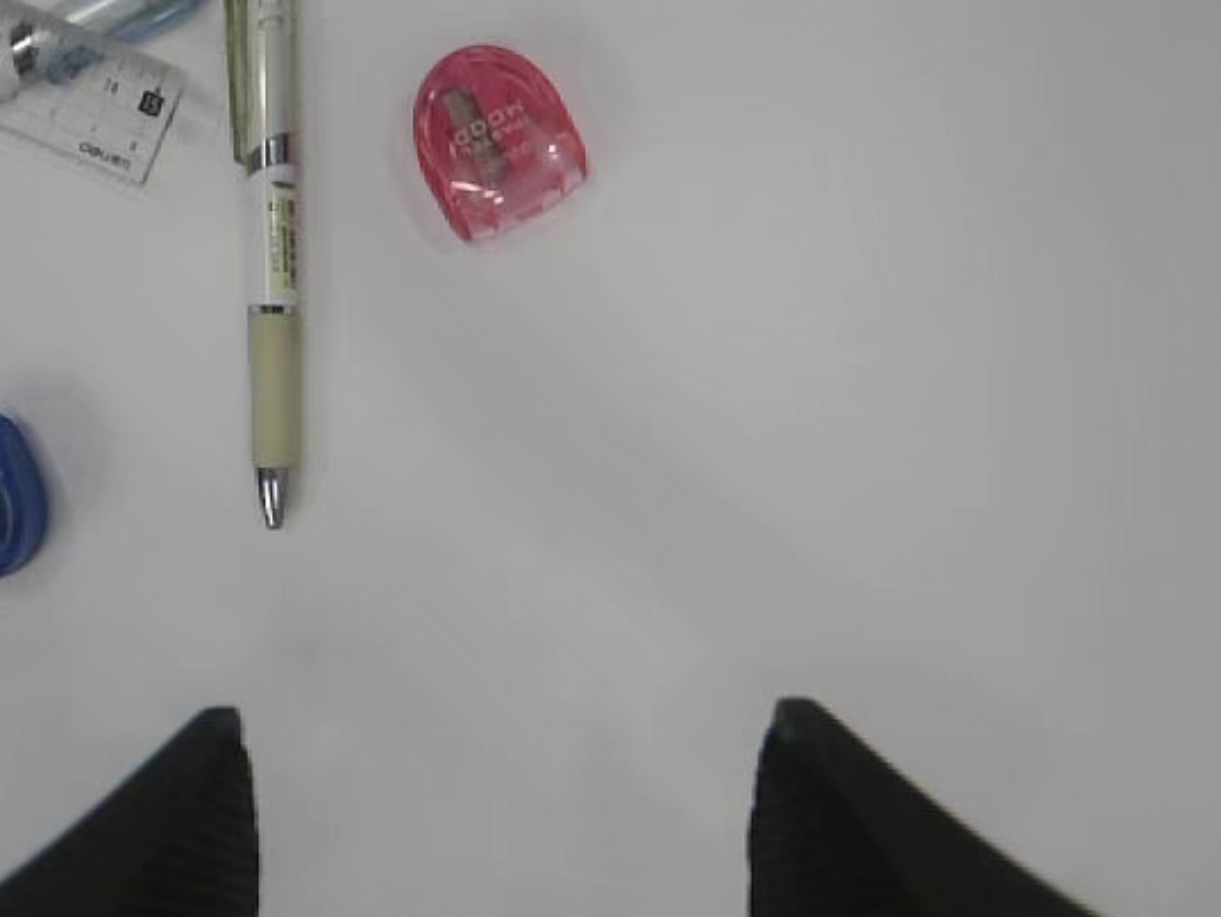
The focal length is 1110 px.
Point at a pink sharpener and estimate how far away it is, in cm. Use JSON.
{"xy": [500, 139], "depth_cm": 26.5}
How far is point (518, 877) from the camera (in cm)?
30.1
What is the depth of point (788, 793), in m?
0.109
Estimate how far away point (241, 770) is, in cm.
10.9
